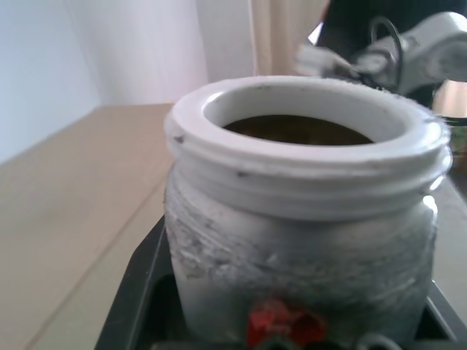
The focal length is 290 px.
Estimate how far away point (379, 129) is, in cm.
6.0
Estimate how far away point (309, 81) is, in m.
0.06
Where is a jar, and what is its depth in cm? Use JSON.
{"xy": [322, 227], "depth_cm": 5.1}
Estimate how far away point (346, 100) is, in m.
0.06
